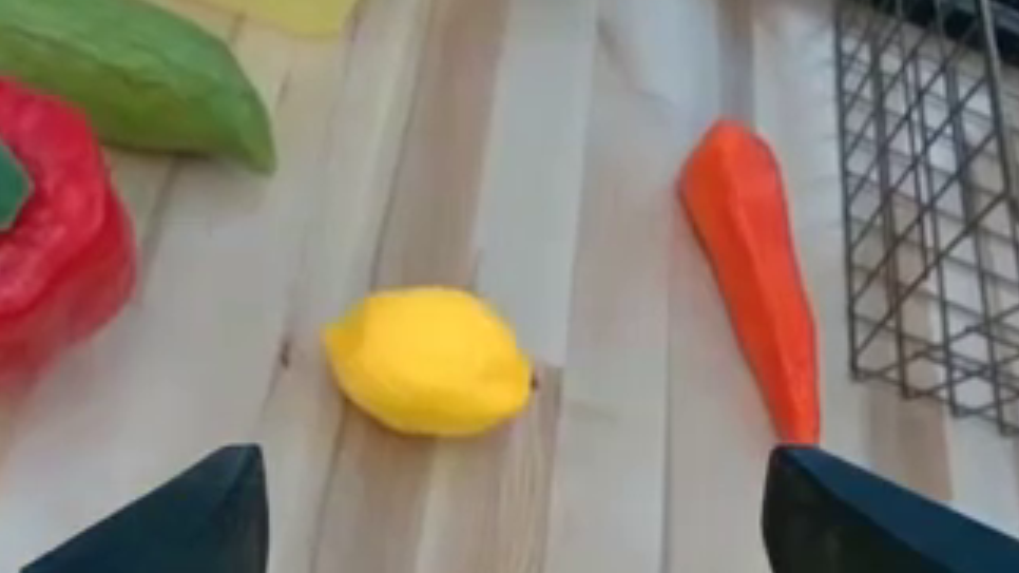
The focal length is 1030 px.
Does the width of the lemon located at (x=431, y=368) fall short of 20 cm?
yes

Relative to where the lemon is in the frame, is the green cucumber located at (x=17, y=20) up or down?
up

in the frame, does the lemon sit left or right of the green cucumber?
right

